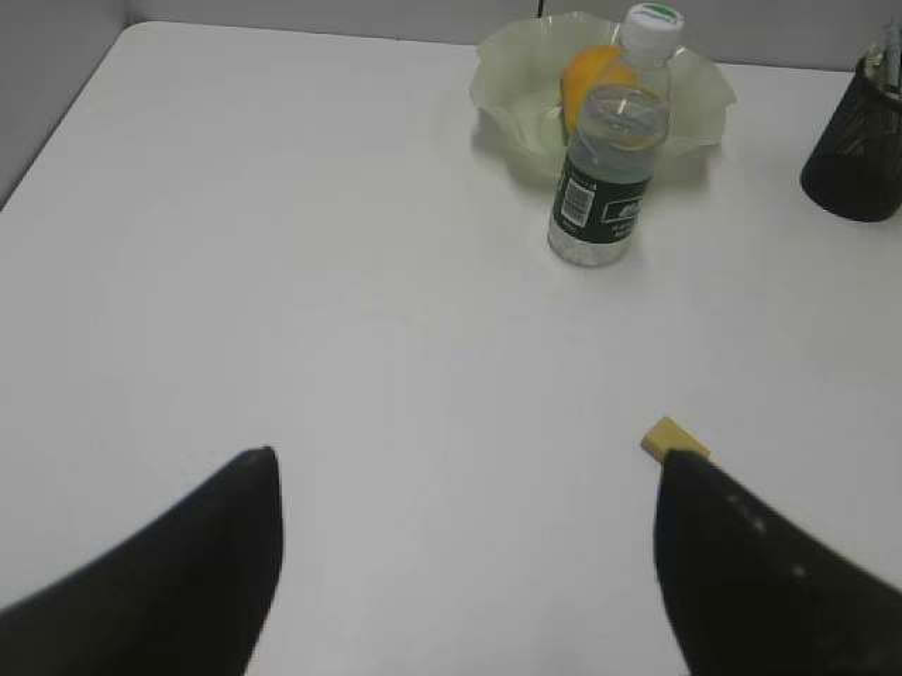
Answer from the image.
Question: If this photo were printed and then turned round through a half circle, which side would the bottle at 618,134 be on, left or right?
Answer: left

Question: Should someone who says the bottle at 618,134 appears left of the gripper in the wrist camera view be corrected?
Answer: yes

